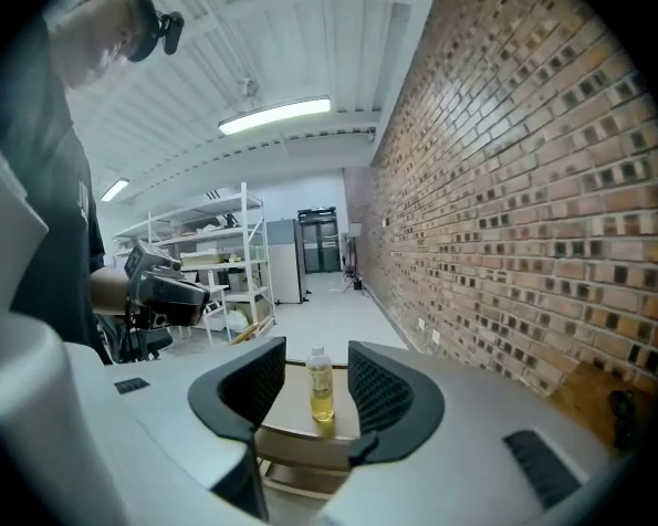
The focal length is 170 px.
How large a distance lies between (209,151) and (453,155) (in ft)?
10.349

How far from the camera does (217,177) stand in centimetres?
248.1

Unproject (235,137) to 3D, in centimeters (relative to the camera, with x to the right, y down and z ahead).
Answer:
(-141.7, -190.3, 193.7)

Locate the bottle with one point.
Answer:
(322, 392)

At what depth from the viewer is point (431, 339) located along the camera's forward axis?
1.189 m

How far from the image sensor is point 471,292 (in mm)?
764

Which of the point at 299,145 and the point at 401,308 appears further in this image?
the point at 299,145

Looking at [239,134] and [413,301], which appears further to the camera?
[239,134]

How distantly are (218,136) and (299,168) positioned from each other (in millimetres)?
1372

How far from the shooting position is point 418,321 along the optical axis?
56.52 inches

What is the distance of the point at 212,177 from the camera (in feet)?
8.141

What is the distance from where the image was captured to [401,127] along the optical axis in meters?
1.232

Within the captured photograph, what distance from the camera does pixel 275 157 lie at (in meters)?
2.383

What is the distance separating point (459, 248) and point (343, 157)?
2.222 meters

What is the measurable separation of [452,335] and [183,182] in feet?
15.236

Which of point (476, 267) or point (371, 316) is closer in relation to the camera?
point (476, 267)

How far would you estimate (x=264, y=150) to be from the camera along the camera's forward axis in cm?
235.2

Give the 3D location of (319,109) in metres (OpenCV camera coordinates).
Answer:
(-0.089, -1.535, 1.303)
